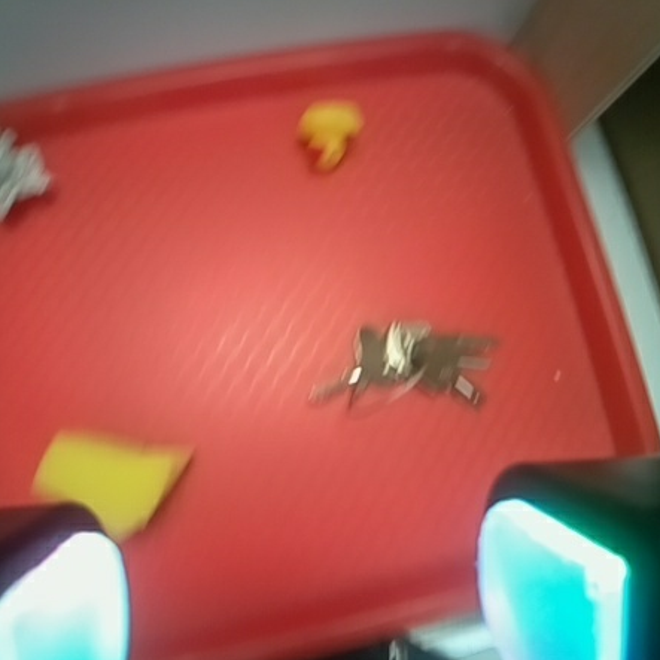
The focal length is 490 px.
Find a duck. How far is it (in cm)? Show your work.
Position in the image: (330, 133)
Edges: (302, 113), (348, 145)
Apparent span = √((348 − 302)² + (145 − 113)²) = 56 px
Physical span ≈ 3.0 cm
Depth = focal length × physical span / apparent span = 490 × 3.0 / 56 = 26.2 cm
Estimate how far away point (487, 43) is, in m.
0.273
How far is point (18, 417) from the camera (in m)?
0.234
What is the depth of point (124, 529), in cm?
21.8
